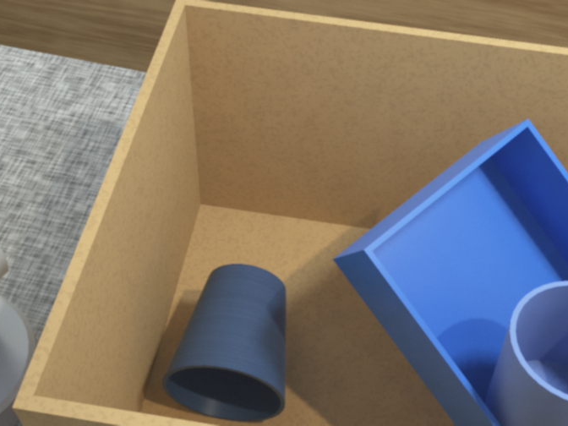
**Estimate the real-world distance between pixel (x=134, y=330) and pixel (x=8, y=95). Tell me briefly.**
approx 37.2 centimetres

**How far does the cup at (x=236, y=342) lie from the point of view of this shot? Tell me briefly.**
The cup at (x=236, y=342) sits about 49.9 centimetres away.

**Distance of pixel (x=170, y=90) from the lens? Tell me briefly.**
Maybe 50.0 centimetres.

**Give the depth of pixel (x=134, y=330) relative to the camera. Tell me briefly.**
It's 49.9 centimetres away.

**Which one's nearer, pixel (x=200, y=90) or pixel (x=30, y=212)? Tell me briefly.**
The closer one is pixel (x=200, y=90).

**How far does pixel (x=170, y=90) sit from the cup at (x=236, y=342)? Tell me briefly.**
About 17.5 centimetres, straight-line.

